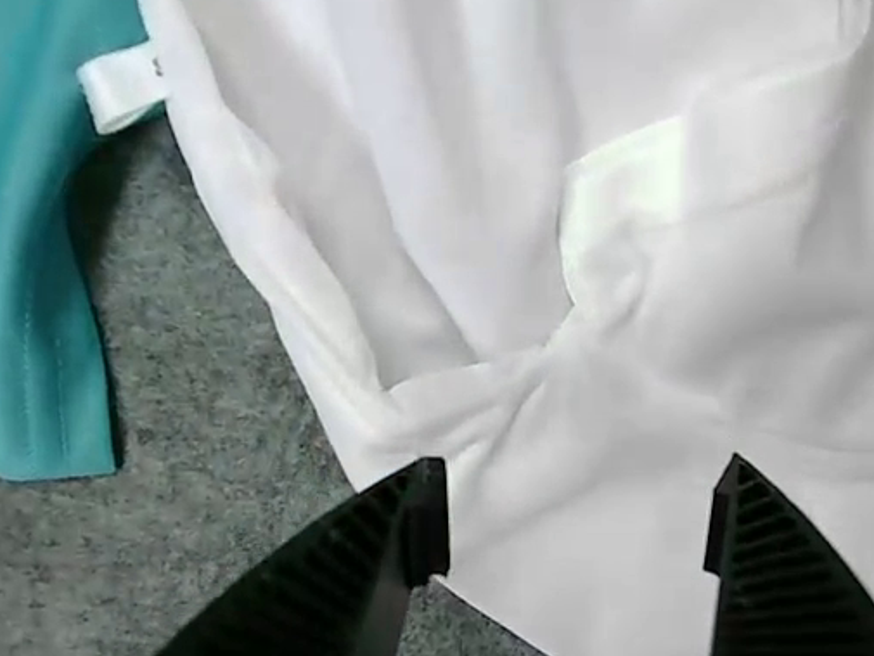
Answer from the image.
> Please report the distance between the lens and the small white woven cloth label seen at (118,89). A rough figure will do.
17 cm
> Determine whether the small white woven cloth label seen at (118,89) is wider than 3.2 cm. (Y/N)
N
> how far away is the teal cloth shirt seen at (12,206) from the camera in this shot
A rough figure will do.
17 cm
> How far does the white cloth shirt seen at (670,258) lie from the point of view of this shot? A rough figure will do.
18 cm
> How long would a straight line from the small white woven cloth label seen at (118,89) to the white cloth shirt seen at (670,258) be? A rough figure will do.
13 cm
